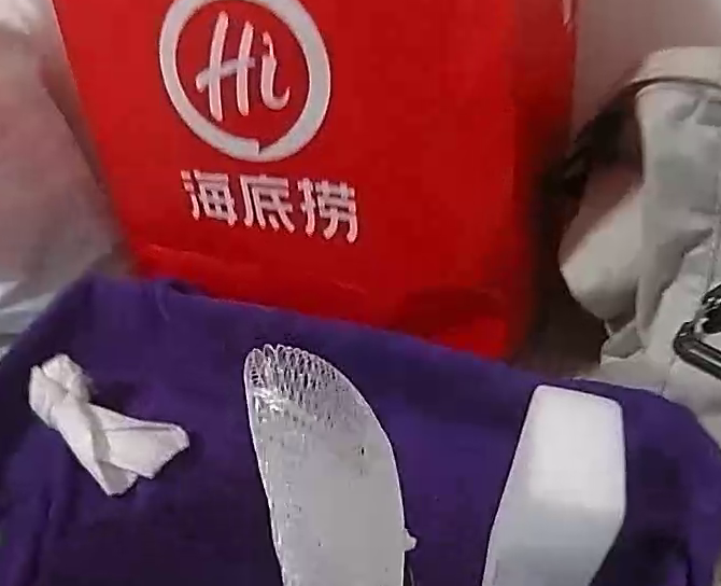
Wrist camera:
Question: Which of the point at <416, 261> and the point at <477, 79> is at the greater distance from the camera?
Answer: The point at <416, 261>

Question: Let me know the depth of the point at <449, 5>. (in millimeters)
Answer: 220 millimeters

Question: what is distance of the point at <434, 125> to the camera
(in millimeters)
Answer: 249 millimeters

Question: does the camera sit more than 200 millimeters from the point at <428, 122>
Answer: Yes

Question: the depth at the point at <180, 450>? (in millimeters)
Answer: 291 millimeters

